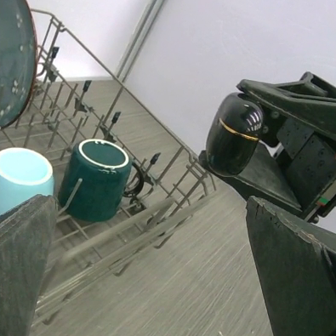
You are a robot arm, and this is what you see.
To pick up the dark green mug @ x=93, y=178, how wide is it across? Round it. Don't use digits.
eight centimetres
